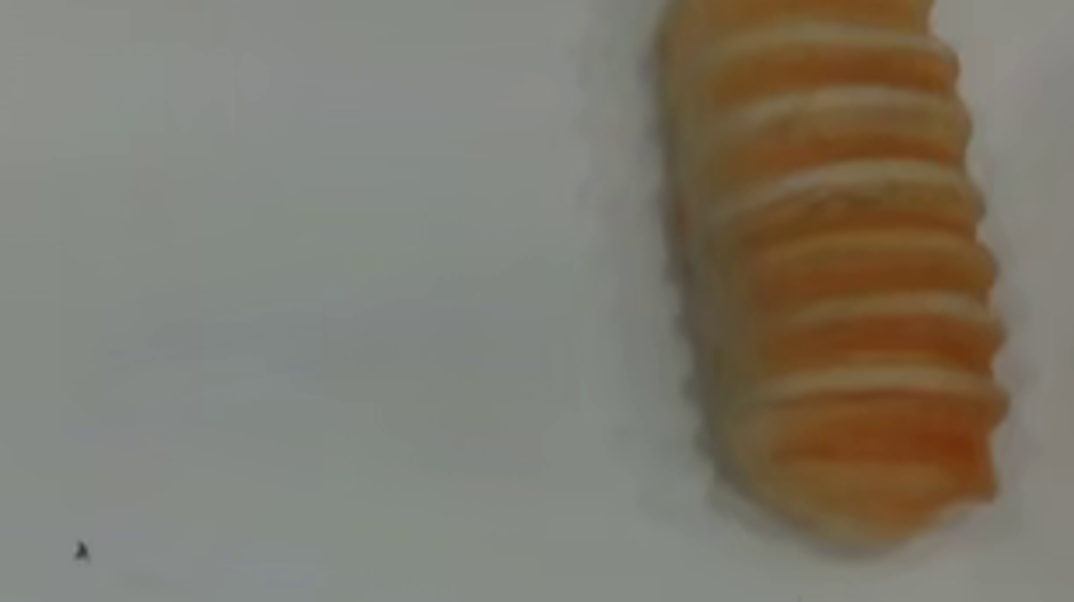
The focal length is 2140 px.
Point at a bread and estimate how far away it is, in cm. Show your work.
Position in the image: (830, 218)
Edges: (676, 252), (980, 201)
Span in the image = √((980 − 676)² + (252 − 201)²) = 308 px
True span ≈ 6.5 cm
Depth = focal length × true span / span in the image = 2140 × 6.5 / 308 = 45.2 cm
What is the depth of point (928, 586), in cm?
46.6
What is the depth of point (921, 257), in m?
0.446
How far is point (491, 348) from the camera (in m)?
0.482
